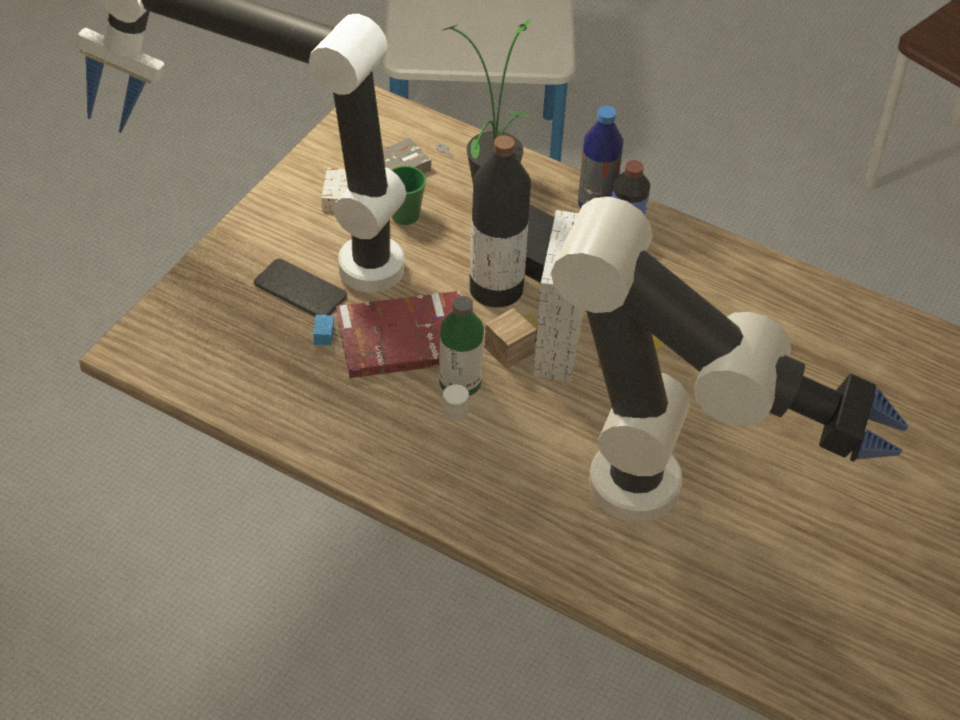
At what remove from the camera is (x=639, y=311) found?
2199 millimetres

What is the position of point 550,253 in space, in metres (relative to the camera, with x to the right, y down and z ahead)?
(0.104, -0.157, 2.548)

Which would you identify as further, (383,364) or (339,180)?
(339,180)

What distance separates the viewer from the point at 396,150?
9.716 feet

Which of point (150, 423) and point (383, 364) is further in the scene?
point (150, 423)

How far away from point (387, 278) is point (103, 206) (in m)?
1.696

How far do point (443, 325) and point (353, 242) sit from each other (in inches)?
10.67

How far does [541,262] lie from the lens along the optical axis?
9.076 feet

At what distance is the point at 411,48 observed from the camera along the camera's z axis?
395.5 cm

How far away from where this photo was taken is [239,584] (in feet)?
11.531

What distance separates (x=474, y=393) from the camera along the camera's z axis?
263.6 cm

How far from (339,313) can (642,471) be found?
1.931ft

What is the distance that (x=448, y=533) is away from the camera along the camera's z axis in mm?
2460

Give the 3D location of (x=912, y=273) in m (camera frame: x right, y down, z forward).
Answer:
(1.047, -0.209, 4.172)

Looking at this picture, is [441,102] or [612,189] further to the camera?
[441,102]

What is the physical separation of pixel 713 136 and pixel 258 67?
122.5 centimetres

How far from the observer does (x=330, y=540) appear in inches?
141.51
